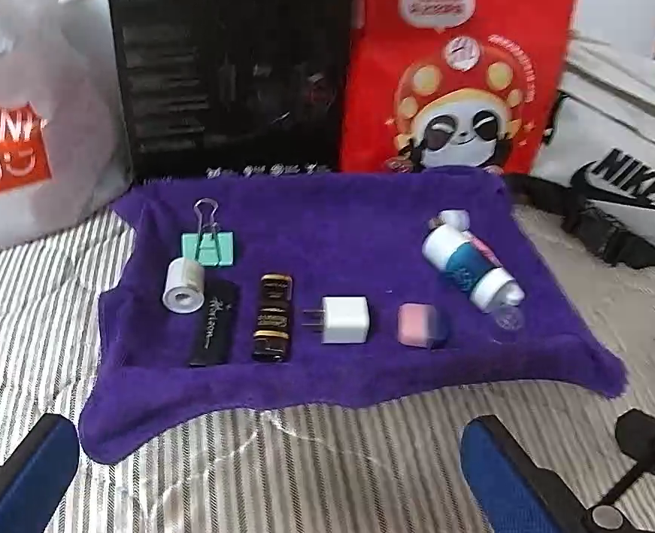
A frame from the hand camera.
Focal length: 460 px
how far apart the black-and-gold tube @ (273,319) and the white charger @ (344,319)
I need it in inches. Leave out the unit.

2

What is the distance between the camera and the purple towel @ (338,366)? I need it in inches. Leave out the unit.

11

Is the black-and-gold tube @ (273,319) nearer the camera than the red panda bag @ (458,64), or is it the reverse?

black-and-gold tube

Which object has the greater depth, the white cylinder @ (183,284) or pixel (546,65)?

pixel (546,65)

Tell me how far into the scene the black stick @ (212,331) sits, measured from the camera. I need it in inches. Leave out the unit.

12

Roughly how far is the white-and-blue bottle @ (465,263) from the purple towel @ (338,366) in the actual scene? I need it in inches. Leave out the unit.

6

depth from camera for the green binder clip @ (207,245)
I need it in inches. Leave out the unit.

14

